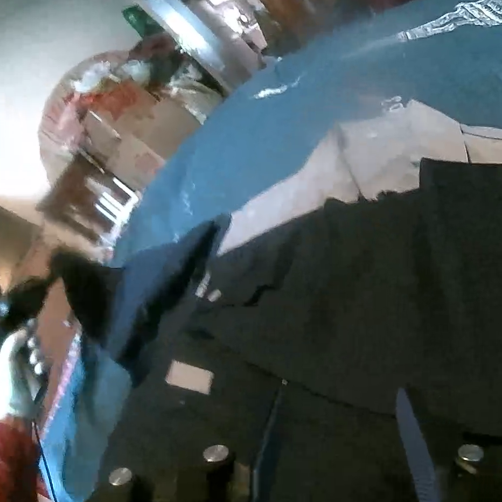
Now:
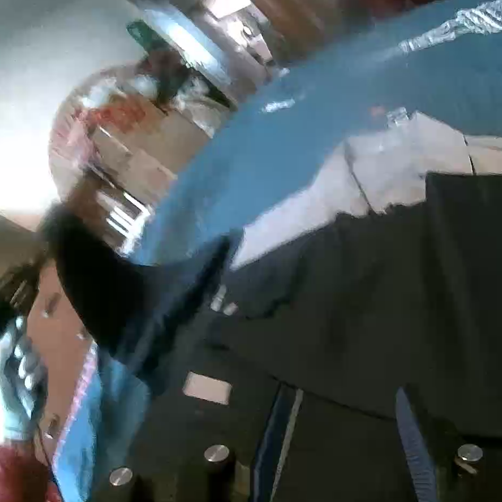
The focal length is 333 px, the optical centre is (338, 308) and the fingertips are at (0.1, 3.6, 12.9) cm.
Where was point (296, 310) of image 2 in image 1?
[282, 298]
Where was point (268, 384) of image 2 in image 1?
[251, 374]
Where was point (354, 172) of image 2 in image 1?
[346, 159]
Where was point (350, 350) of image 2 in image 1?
[338, 341]
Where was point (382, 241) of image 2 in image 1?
[372, 228]
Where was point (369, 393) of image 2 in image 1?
[358, 386]
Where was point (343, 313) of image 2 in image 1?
[331, 301]
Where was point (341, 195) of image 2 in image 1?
[331, 181]
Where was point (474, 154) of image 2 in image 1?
[470, 143]
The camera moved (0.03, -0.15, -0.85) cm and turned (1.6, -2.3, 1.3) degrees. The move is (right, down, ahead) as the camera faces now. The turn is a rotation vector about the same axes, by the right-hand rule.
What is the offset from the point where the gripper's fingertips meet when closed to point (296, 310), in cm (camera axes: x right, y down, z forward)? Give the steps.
In image 1: (282, 298)
Lens distortion: small
With the camera's turn undone = (282, 298) rotated by (-1.6, 2.3, -1.3) degrees = (296, 308)
Shift in y = 308 - 310 = -2 px, too small to triangulate
Estimated depth ≈ 25.4 cm
Right of the camera = (x - centre x) · depth / focal length = (296 - 338) · 25.4 / 333 = -3.2 cm
Down from the camera = (y - centre y) · depth / focal length = (310 - 308) · 25.4 / 333 = 0.2 cm
From the fingertips = (right, down, depth) - fingertips = (-3.2, 0.2, 25.4) - (0.1, 3.6, 12.9) = (-3.3, -3.4, 12.5) cm
Between the fingers? no
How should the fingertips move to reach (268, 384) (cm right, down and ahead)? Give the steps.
In image 1: (251, 374)
Lens distortion: small
With the camera's turn undone = (251, 374) rotated by (-1.6, 2.3, -1.3) degrees = (266, 385)
Shift in x = 266 - 268 = -2 px, too small to triangulate
Estimated depth ≈ 23.5 cm
Right of the camera ≈ -5.1 cm
Down from the camera ≈ 5.5 cm
From the fingertips = (right, down, depth) - fingertips = (-5.1, 5.5, 23.5) - (0.1, 3.6, 12.9) = (-5.2, 1.9, 10.6) cm
Between the fingers? no
